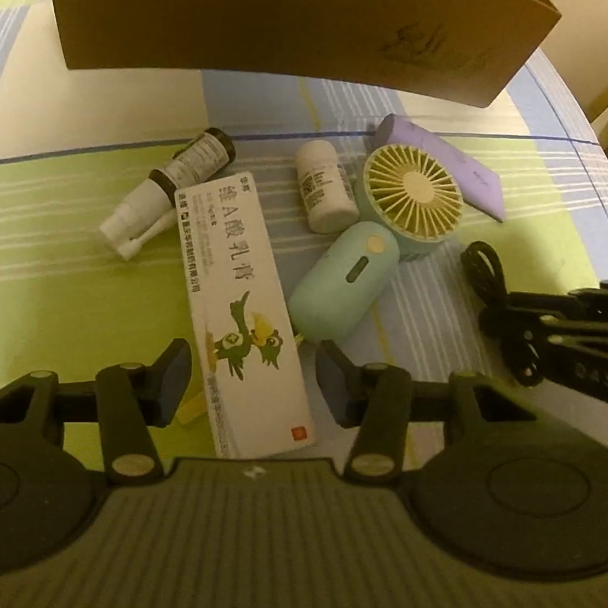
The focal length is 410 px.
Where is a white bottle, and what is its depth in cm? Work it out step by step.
Position in the image: (326, 194)
Edge pixels: (301, 194), (347, 178)
Apparent span = sqrt((347 - 301)^2 + (194 - 178)^2) = 49 px
Physical span: about 2.6 cm
Distance from the camera = focal length * physical span / apparent span = 410 * 2.6 / 49 = 21.8 cm
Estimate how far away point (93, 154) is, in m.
0.220
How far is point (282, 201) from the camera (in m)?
0.228
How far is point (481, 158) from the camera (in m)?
0.276
